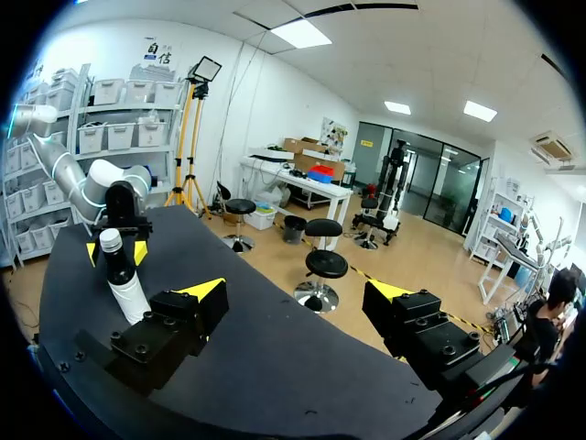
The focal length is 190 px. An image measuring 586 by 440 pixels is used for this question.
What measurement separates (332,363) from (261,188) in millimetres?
2911

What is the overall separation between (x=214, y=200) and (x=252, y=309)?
8.422 feet

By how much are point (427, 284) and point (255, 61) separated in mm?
3738

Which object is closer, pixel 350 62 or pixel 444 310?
pixel 444 310

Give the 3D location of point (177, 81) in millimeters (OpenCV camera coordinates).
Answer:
(-1395, -1572, 1484)

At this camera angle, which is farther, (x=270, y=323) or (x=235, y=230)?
(x=235, y=230)

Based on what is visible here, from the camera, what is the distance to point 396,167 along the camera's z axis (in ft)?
8.245

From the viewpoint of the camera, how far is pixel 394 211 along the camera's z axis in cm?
307.7

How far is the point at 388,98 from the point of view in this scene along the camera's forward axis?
3067 millimetres

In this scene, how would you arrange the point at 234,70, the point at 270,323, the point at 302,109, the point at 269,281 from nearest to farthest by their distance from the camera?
the point at 270,323 < the point at 269,281 < the point at 234,70 < the point at 302,109

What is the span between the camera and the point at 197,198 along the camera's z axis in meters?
2.351

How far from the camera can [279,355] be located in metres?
0.280

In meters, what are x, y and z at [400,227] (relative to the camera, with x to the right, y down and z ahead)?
(2.077, 0.217, 3.500)

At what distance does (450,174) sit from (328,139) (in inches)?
131.60

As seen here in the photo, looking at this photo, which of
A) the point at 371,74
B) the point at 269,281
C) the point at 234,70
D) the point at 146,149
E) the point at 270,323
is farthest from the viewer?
the point at 371,74

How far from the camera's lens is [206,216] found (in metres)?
2.481

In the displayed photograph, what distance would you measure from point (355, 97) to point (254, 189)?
3.107 meters

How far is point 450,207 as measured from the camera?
3.871 m

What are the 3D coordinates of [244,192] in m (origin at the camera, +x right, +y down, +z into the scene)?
(-0.817, -0.373, 2.901)

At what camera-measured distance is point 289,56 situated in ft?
7.290

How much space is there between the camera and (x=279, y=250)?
6.739ft

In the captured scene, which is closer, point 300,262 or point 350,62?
point 300,262

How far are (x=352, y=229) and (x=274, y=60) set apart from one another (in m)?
3.006
